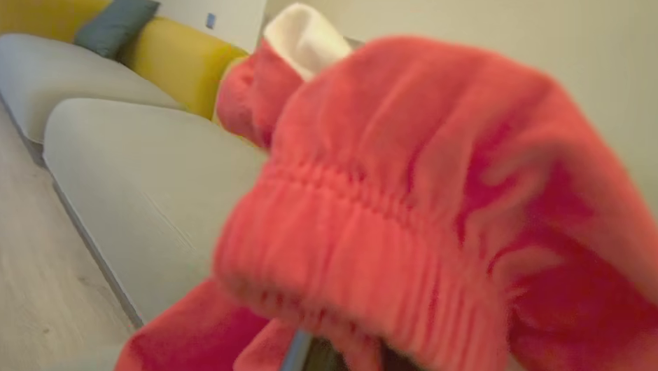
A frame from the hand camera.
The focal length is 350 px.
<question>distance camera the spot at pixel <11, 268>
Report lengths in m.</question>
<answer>0.986 m</answer>
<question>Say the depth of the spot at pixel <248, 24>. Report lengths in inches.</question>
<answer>83.5 in</answer>
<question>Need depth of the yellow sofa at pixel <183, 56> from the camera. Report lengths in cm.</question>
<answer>186.3 cm</answer>
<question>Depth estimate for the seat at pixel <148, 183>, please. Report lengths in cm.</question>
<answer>87.3 cm</answer>
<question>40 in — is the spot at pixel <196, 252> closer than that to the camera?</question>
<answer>Yes</answer>
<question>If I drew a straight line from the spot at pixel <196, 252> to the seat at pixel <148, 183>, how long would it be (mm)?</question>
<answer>286 mm</answer>
